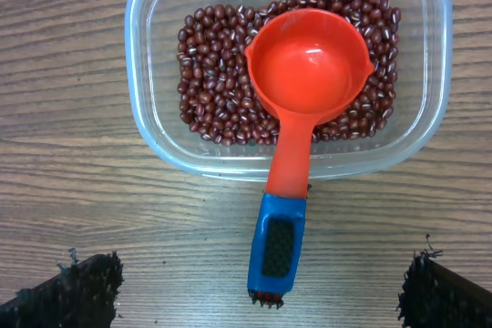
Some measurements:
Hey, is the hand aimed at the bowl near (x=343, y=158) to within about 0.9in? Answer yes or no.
no
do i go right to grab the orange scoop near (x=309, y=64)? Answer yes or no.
yes
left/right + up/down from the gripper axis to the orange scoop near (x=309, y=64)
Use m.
0.03m to the right / 0.05m up
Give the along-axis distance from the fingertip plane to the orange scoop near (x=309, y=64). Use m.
0.11m
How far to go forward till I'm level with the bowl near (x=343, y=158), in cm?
7cm
